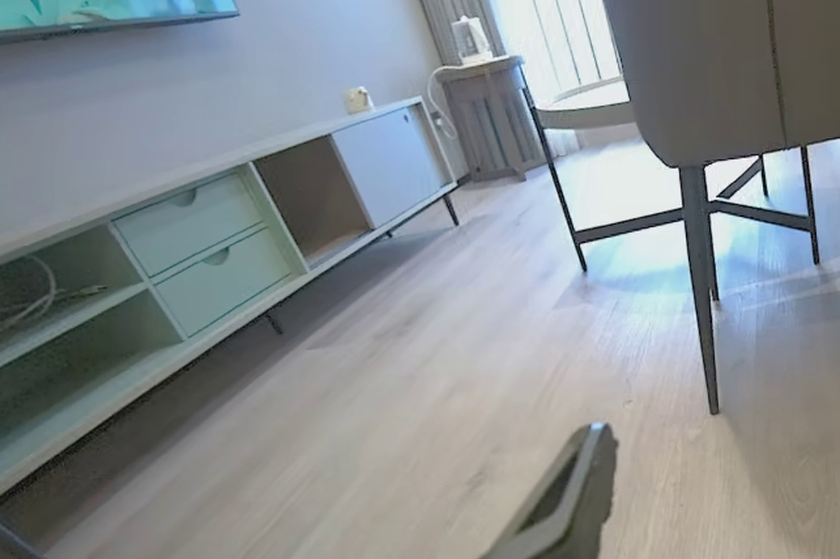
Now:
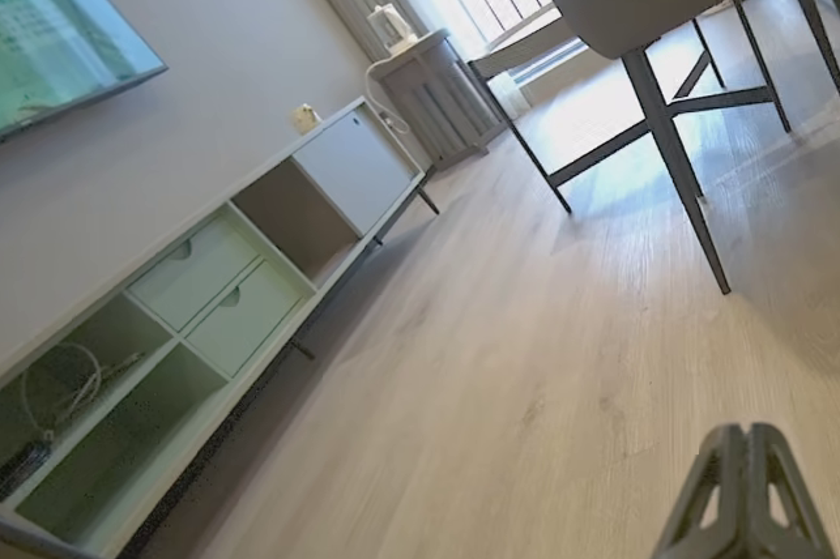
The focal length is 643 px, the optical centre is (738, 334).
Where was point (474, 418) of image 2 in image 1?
[418, 464]
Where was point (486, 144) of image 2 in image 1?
[526, 171]
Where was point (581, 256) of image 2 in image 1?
[582, 321]
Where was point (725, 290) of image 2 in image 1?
[714, 410]
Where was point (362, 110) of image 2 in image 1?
[416, 109]
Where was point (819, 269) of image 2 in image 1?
[810, 423]
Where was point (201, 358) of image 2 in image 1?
[164, 310]
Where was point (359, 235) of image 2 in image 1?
[371, 227]
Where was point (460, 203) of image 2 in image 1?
[482, 221]
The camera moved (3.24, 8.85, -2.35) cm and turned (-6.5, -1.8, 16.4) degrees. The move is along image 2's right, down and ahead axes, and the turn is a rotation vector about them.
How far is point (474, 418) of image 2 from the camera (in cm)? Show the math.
Match in image 1: (418, 464)
Lens distortion: small
Corrected for the turn = (418, 464) rotated by (6.5, 1.8, -16.4) degrees = (487, 468)
Disparity in y = 468 - 418 = 50 px
Pixels from centre = 468 - 334 = 134 px
Depth = (focal length × move down - pixels from centre × move ahead) / disparity = (643 × 8.85 - 134 × (-2.35)) / 50 = (5690.55 - (-314.9)) / 50 = 6005.45 / 50 = 120.1 cm
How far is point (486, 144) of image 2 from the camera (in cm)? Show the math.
Match in image 1: (526, 171)
Lens distortion: small
Corrected for the turn = (526, 171) rotated by (6.5, 1.8, -16.4) degrees = (494, 160)
Disparity in y = 160 - 144 = 16 px
Pixels from centre = 160 - 334 = -174 px
Depth = (focal length × move down - pixels from centre × move ahead) / disparity = (643 × 8.85 - (-174) × (-2.35)) / 16 = (5690.55 - 408.9) / 16 = 5281.65 / 16 = 330.1 cm
